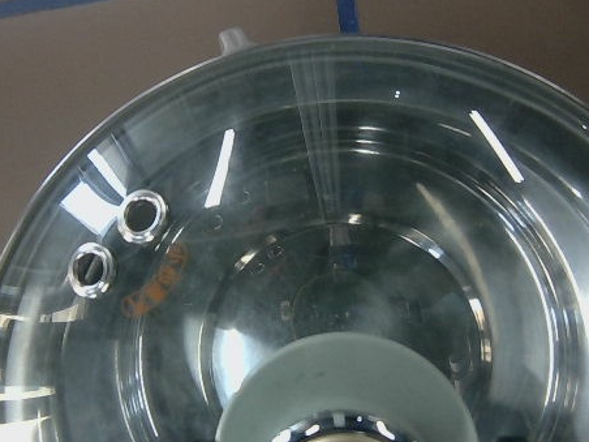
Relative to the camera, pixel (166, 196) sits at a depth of 0.207 m.
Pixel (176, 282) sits 0.229 m from the camera.
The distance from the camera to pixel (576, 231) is 0.199 m.
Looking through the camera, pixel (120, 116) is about 0.185 m away.
